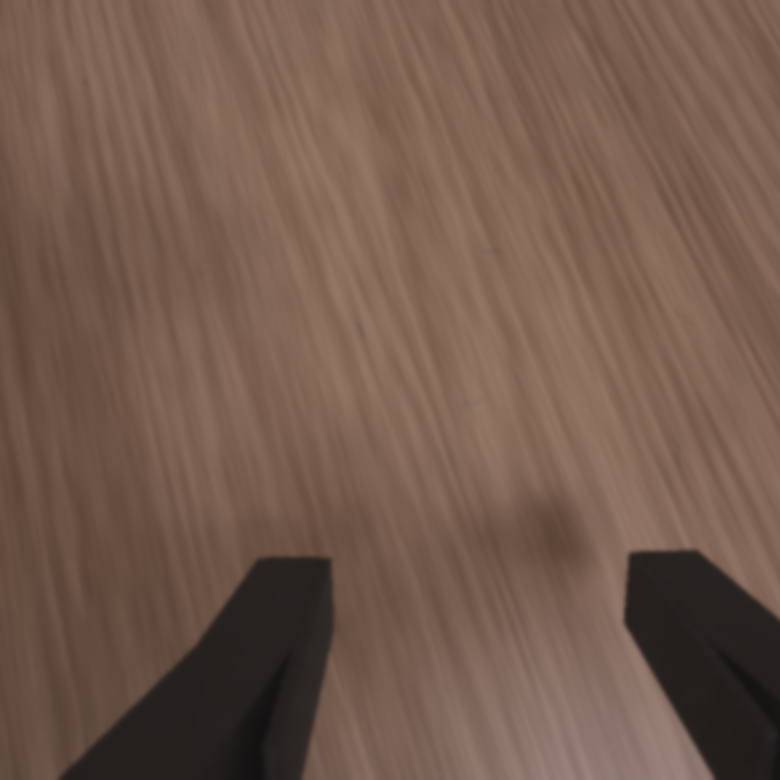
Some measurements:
fingers-to-pixel <348, 413> vertical offset, gripper frame: Up: 2.1 centimeters
pixel <762, 141> lateral offset relative to the gripper: Right: 7.7 centimeters
required lateral move for pixel <224, 441>: Left
